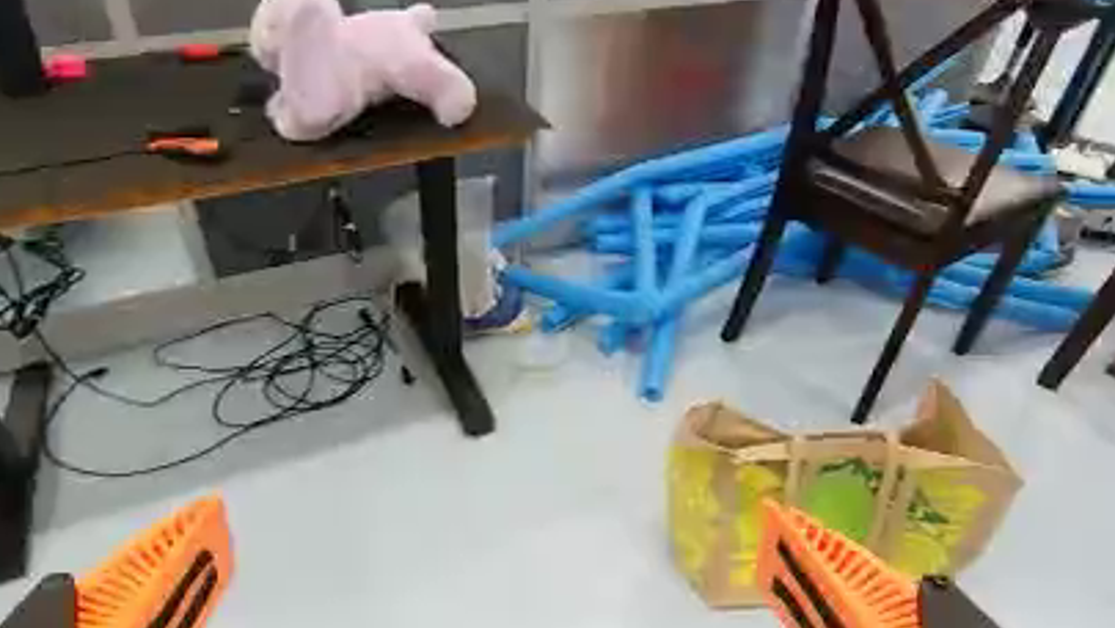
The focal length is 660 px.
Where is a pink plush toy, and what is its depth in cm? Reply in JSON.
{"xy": [340, 64], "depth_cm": 88.2}
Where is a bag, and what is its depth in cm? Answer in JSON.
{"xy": [920, 491], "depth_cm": 101.6}
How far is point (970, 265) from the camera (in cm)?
167.8
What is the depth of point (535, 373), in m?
1.542
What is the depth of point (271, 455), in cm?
133.7
